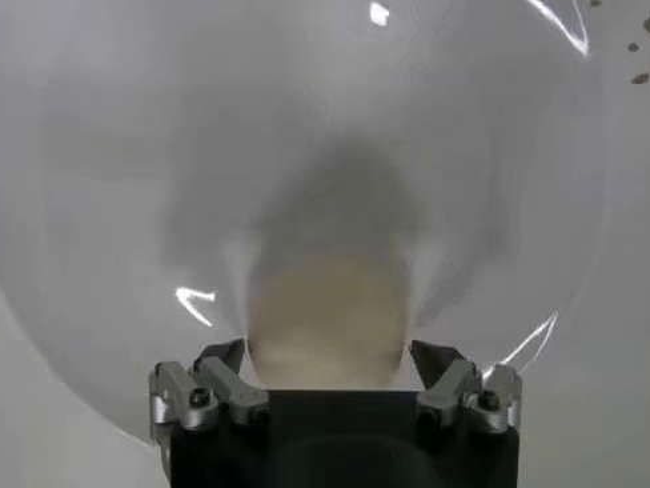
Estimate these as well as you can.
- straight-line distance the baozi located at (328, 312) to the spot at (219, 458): 12 centimetres
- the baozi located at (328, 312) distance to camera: 24 centimetres
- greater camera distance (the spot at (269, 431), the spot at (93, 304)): The spot at (93, 304)
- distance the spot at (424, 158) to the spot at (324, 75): 7 centimetres
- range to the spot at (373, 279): 24 centimetres
